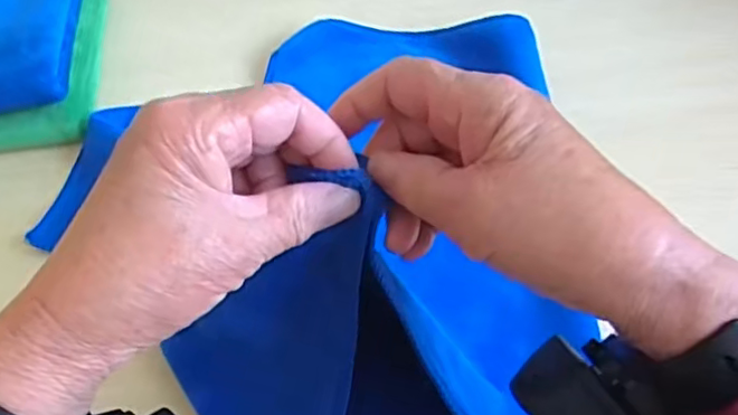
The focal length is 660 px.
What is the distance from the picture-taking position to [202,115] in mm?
215

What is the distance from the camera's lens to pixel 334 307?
290 mm

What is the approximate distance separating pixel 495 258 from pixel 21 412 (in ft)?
0.521

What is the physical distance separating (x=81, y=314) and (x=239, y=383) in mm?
157

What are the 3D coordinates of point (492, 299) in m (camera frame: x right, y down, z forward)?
(0.073, 0.055, 0.396)

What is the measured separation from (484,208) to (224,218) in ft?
0.277

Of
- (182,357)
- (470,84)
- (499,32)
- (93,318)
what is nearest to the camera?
(93,318)

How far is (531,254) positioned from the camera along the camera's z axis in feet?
0.693

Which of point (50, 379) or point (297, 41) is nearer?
point (50, 379)

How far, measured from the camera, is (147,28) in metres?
0.539

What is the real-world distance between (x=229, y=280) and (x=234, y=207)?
25 millimetres

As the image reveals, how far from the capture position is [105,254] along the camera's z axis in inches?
8.01

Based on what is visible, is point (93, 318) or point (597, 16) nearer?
point (93, 318)

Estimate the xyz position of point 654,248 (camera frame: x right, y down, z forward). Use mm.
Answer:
(86, 13, 204)

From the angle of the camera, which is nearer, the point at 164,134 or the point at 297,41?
the point at 164,134

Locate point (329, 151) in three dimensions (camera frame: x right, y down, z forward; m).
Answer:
(-0.015, -0.020, 0.249)

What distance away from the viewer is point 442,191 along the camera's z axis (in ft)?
0.748

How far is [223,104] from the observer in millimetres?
221

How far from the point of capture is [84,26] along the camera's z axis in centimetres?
50.6

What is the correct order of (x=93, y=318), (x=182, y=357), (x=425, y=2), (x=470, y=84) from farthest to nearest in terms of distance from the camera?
(x=425, y=2)
(x=182, y=357)
(x=470, y=84)
(x=93, y=318)

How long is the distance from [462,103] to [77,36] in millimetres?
370

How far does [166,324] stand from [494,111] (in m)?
0.129

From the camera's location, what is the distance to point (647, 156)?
1.575 feet
